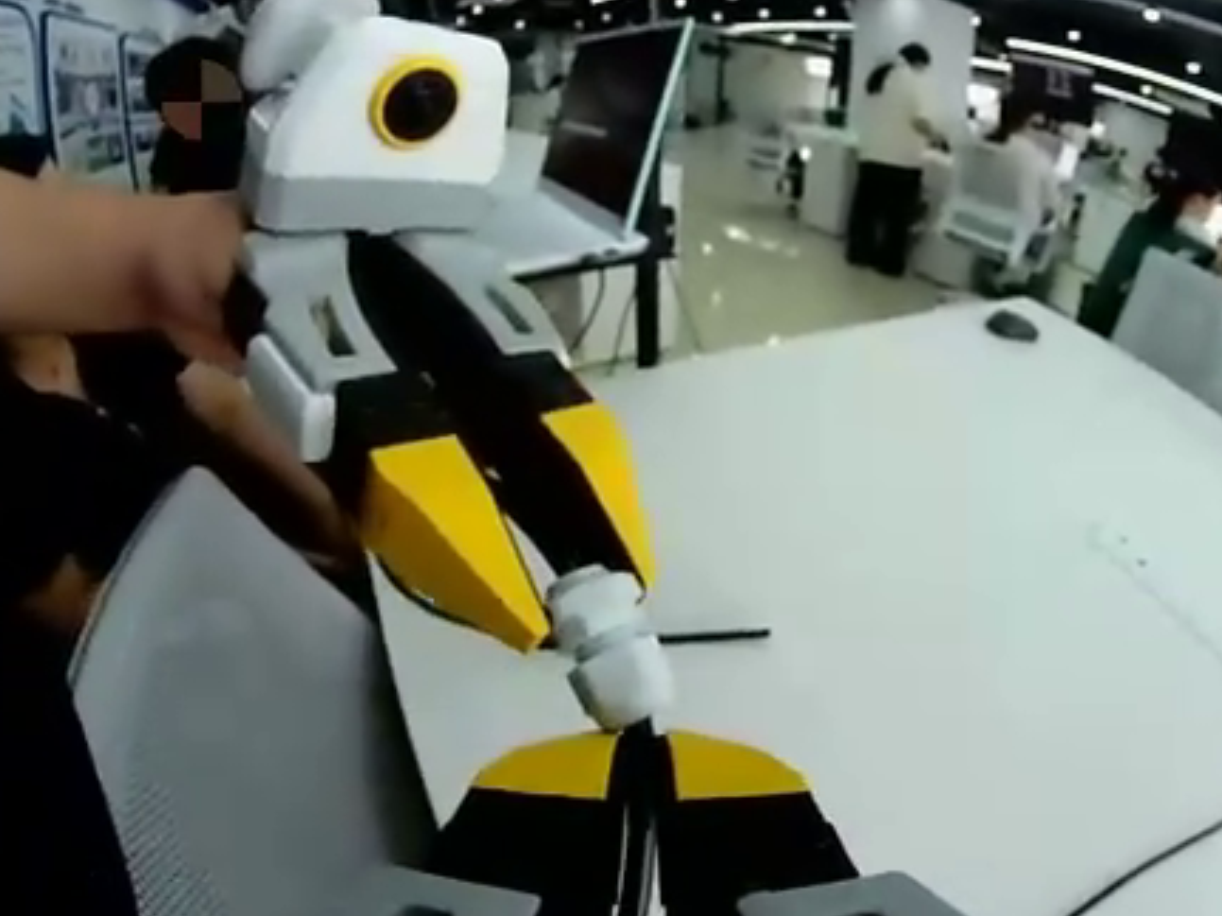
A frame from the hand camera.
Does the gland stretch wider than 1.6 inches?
no
